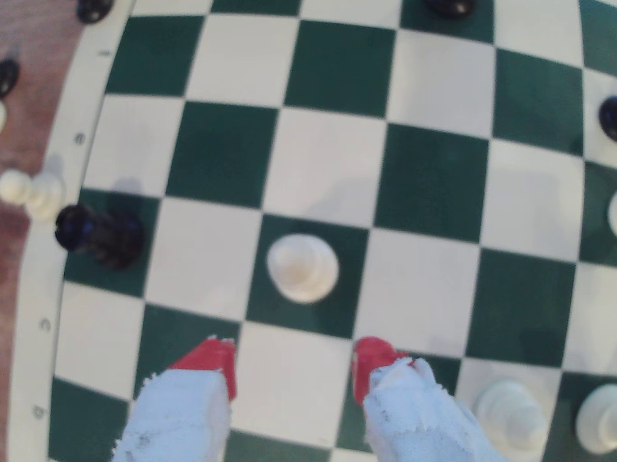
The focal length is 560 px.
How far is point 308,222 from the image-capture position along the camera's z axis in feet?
0.607

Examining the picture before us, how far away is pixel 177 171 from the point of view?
19.3 cm

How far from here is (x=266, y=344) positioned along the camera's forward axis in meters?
0.181

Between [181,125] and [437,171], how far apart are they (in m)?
0.093

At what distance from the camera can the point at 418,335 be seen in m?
0.176

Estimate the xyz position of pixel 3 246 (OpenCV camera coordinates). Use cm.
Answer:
(-12.8, 0.6, 20.1)

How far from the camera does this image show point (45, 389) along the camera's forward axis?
7.46 inches

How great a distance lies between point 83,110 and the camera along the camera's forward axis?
0.202 meters

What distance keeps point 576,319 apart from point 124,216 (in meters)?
0.162

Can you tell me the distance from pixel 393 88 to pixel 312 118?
0.101ft

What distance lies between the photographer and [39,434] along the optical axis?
7.38 inches

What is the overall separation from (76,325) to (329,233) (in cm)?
10.1

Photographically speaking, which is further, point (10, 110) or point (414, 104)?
point (10, 110)

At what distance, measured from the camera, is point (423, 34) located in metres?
0.189

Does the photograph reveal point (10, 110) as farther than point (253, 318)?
Yes

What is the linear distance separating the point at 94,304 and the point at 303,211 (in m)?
0.085

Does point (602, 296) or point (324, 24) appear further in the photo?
point (324, 24)

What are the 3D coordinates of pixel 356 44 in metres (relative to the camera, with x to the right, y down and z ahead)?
(0.017, -0.068, 0.192)

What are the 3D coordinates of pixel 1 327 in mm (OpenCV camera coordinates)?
(-129, 40, 197)

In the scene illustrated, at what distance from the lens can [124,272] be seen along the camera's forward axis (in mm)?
191

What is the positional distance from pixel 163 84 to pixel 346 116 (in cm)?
7.1
